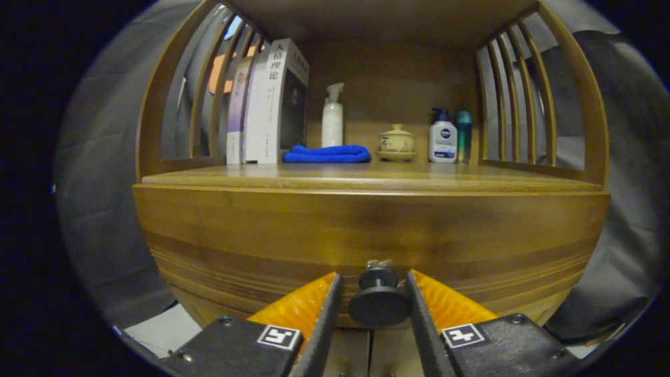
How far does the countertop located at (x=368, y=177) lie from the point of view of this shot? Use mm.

157 millimetres.

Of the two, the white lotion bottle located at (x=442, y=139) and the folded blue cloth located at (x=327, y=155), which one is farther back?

The white lotion bottle.

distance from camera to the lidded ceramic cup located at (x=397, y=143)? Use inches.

15.1 inches.

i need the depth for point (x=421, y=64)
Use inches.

16.2 inches.

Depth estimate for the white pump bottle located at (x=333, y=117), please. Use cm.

42.5 centimetres.

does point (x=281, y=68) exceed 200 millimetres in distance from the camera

Yes.

